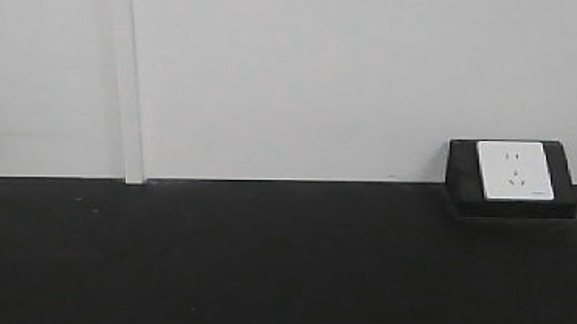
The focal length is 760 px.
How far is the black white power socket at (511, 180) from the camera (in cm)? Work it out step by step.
Endpoints: (511, 140), (511, 219)
True size ≈ 10.9 cm
Apparent size = 219 - 140 = 79 px
Depth = focal length * true size / apparent size = 760 * 10.9 / 79 = 104.9 cm
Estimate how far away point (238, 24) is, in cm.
98.4
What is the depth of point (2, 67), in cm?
101.7
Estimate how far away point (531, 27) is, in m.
0.97
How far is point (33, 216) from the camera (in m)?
0.99
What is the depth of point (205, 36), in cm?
98.8
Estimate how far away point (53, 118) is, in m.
1.04
